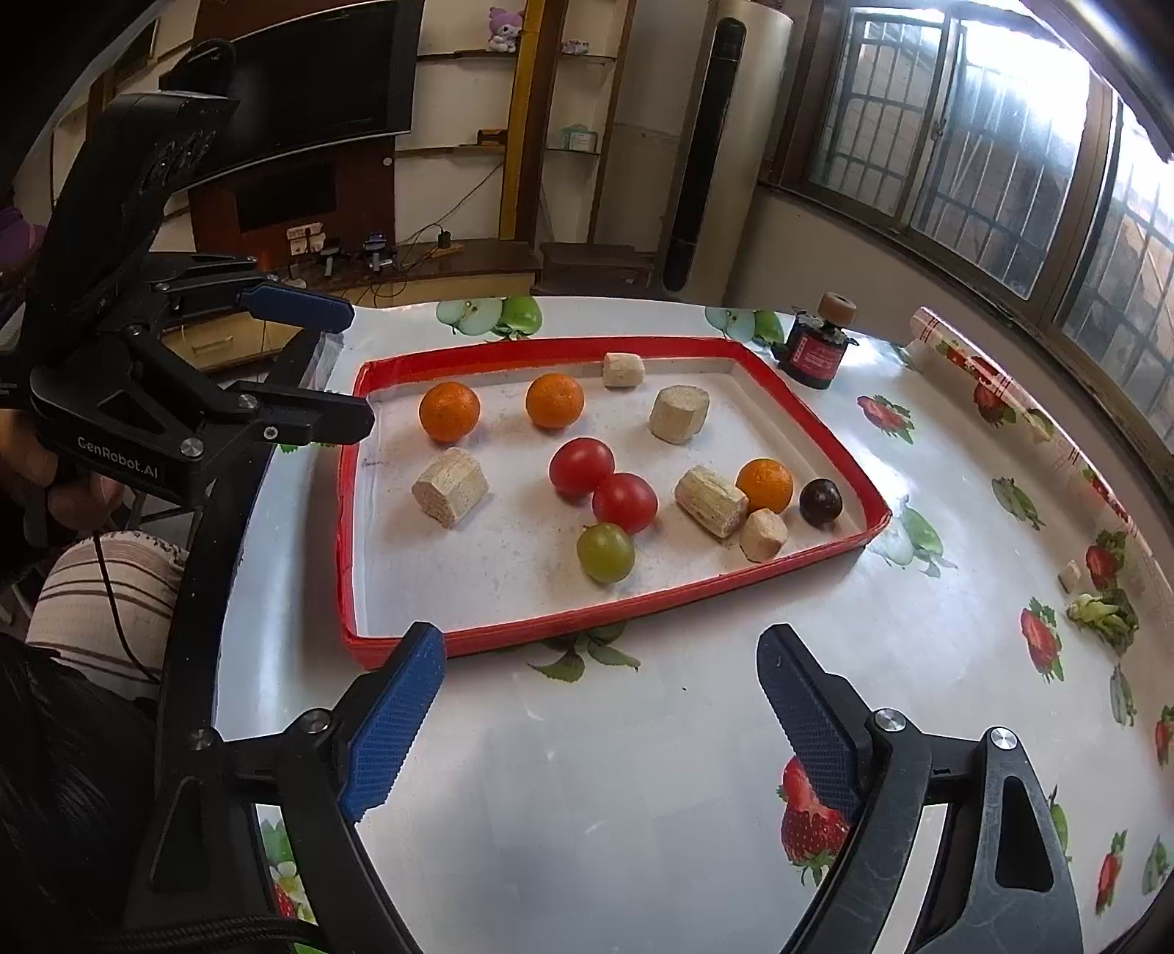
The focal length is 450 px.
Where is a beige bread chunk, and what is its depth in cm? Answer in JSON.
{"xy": [703, 494], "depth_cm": 23.3}
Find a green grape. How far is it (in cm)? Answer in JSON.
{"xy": [605, 551], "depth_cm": 20.2}
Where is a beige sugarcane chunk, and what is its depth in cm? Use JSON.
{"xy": [621, 369], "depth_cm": 31.2}
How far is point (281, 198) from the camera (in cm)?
125.2
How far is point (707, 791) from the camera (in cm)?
15.3
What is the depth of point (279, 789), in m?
0.049
